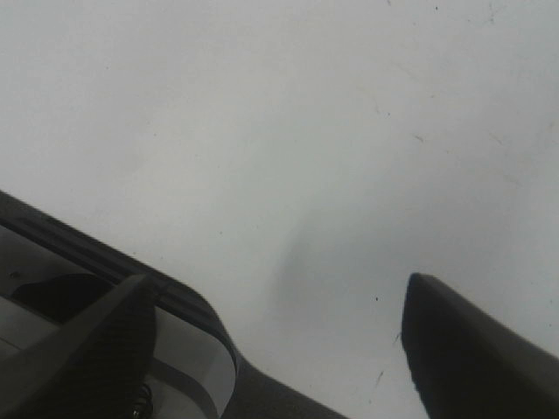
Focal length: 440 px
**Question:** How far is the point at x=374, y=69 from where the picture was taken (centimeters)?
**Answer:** 25.6 cm

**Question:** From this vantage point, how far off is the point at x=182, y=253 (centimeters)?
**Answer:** 26.1 cm

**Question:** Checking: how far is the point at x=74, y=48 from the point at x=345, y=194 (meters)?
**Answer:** 0.183 m

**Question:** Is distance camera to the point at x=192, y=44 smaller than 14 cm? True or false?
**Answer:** False

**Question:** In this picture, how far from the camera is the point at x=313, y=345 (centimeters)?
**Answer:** 26.0 cm

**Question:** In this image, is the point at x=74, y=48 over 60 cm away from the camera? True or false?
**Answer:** False

